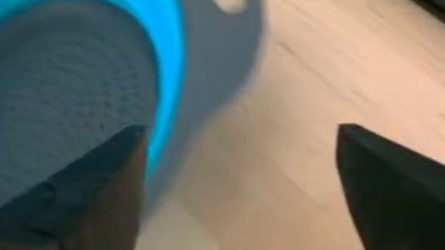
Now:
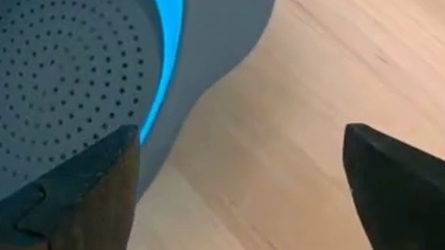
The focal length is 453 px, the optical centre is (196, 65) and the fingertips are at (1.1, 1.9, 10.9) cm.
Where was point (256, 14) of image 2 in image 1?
[245, 54]
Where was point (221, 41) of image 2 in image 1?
[218, 82]
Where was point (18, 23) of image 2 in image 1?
[24, 60]
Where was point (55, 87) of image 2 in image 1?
[57, 120]
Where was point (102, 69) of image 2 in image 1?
[104, 105]
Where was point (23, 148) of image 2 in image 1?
[24, 175]
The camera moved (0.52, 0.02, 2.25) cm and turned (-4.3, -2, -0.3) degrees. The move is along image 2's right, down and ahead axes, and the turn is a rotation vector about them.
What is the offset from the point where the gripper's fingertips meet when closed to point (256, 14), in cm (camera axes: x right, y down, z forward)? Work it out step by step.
Match in image 1: (245, 54)
Lens distortion: small
Corrected for the turn = (245, 54) rotated by (4.3, 2, 0.3) degrees = (261, 20)
Parallax in y = 20 - 14 = 6 px, too small to triangulate
Estimated depth ~ 14.7 cm
Right of the camera = (x - centre x) * depth / focal length = (256 - 196) * 14.7 / 453 = 1.9 cm
Down from the camera = (y - centre y) * depth / focal length = (14 - 65) * 14.7 / 453 = -1.7 cm
Offset = (right, down, depth) - fingertips = (1.9, -1.7, 14.7) - (1.1, 1.9, 10.9) = (0.8, -3.6, 3.8) cm
Between the fingers? no
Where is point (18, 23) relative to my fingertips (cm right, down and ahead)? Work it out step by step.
Match in image 1: (24, 60)
Lens distortion: small
Corrected for the turn = (24, 60) rotated by (4.3, 2, 0.3) degrees = (41, 25)
Parallax in x = 41 - 18 = 23 px
Pixels from centre = 41 - 196 = -155 px
Depth = (focal length * move right - pixels from centre * move ahead) / parallax = (453 * 0.52 - (-155) * 2.25) / 23 = (235.56 - (-348.75)) / 23 = 584.31 / 23 = 25.4 cm
Right of the camera = (x - centre x) * depth / focal length = (18 - 196) * 25.4 / 453 = -10.0 cm
Down from the camera = (y - centre y) * depth / focal length = (23 - 65) * 25.4 / 453 = -2.4 cm
Offset = (right, down, depth) - fingertips = (-10.0, -2.4, 25.4) - (1.1, 1.9, 10.9) = (-11.1, -4.3, 14.5) cm
Between the fingers? no
